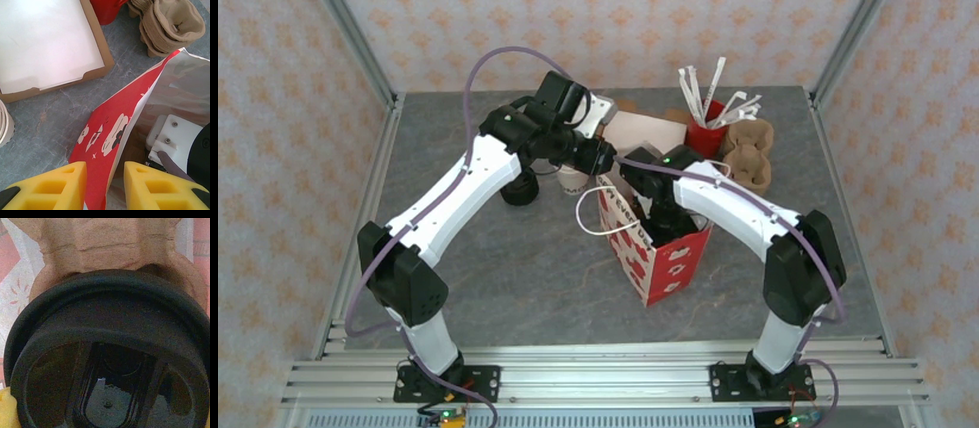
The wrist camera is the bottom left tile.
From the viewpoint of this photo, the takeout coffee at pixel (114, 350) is 0.075 m away.
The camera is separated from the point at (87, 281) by 0.077 m.
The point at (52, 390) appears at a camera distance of 0.079 m.
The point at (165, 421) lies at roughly 0.078 m from the camera.
